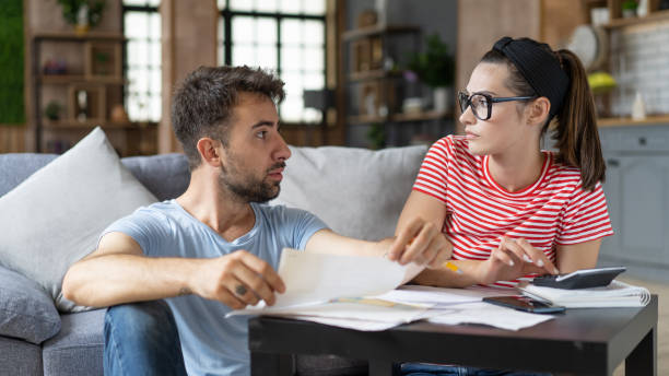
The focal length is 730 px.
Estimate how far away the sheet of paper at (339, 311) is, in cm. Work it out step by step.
Endpoints: (251, 308), (422, 318)
Actual span ~ 25.0 cm
Span in pixels = sqrt((422 - 251)**2 + (318 - 308)**2) = 171 px
Depth = focal length * actual span / span in pixels = 730 * 25.0 / 171 = 106.7 cm
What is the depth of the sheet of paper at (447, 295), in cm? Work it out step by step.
Endpoints: (388, 292), (517, 295)
Actual span ~ 21.8 cm
Span in pixels = sqrt((517 - 388)**2 + (295 - 292)**2) = 129 px
Depth = focal length * actual span / span in pixels = 730 * 21.8 / 129 = 123.4 cm
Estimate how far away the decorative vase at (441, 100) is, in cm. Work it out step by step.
Endpoints: (441, 87), (441, 113)
Actual span ~ 27.6 cm
Span in pixels = 113 - 87 = 26 px
Depth = focal length * actual span / span in pixels = 730 * 27.6 / 26 = 774.9 cm
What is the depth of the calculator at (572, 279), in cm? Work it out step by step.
Endpoints: (531, 281), (624, 272)
Actual span ~ 15.3 cm
Span in pixels = sqrt((624 - 531)**2 + (281 - 272)**2) = 93 px
Depth = focal length * actual span / span in pixels = 730 * 15.3 / 93 = 120.1 cm
